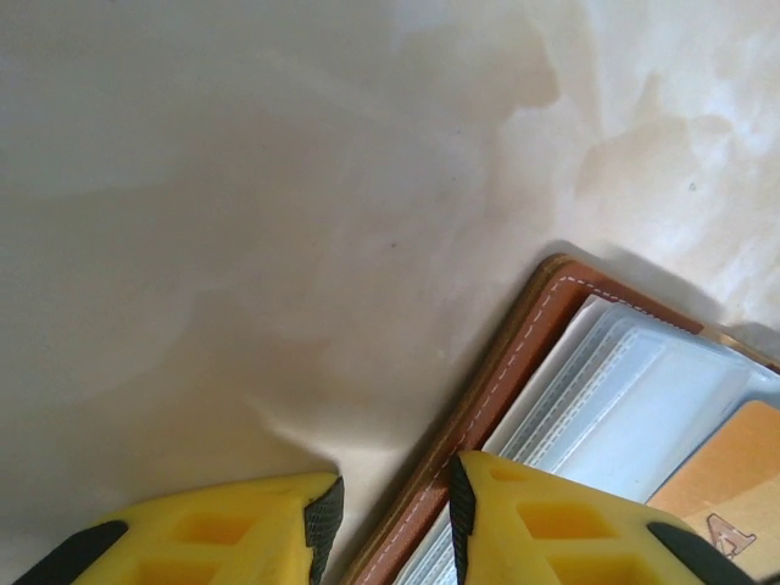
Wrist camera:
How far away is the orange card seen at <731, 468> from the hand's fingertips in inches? 4.4 inches
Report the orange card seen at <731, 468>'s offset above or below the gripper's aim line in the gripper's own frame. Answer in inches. down 1.4 inches
